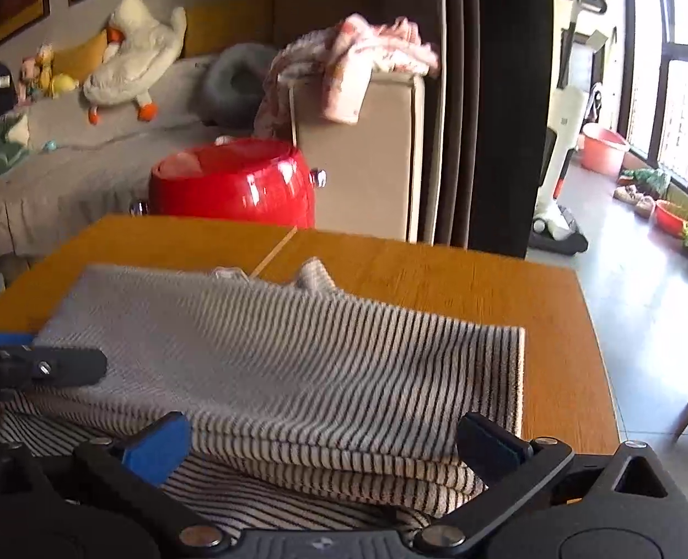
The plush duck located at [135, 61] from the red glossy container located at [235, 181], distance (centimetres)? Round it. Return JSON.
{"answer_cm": 130}
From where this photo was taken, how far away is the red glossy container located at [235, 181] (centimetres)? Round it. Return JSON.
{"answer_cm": 50}
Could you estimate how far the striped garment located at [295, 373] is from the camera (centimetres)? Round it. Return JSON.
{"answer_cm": 19}
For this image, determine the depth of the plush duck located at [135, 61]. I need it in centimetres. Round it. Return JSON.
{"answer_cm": 132}
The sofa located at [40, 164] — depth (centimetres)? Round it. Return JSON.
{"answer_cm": 126}
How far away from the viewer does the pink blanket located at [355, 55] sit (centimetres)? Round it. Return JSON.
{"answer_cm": 64}
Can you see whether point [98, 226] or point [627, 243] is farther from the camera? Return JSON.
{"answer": "point [627, 243]"}
